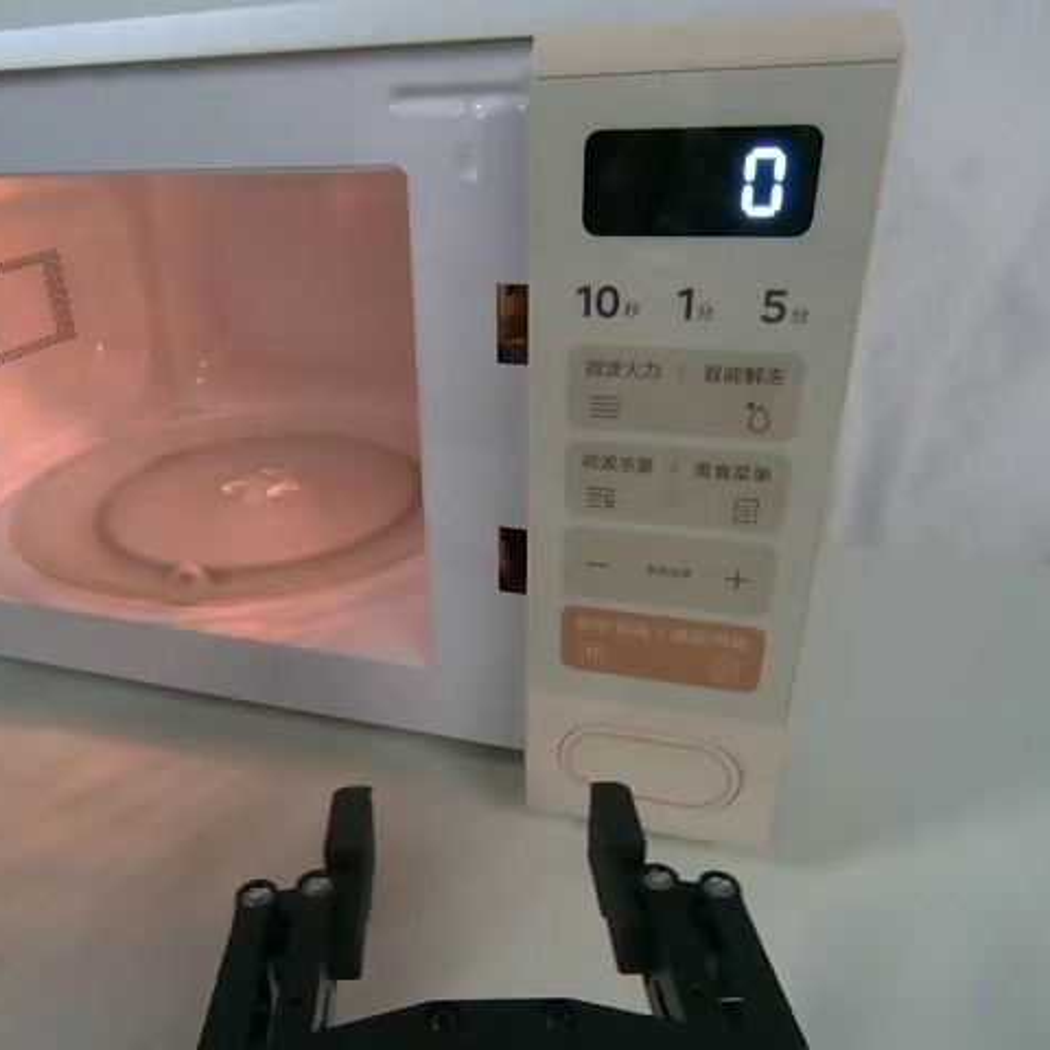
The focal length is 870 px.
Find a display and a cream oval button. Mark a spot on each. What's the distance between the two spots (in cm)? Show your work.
Display: pixel (652, 180), depth ≈ 20.3 cm
Cream oval button: pixel (668, 771), depth ≈ 27.6 cm
Gap across the image ≈ 16.1 cm
Depth gap = 27.6 - 20.3 = 7.3 cm
Distance = sqrt(gap across the image^2 + depth gap^2) = sqrt(16.1^2 + 7.3^2) = 17.7 cm
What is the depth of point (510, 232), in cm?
21.8
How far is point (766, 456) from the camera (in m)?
0.223
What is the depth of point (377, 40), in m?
0.210
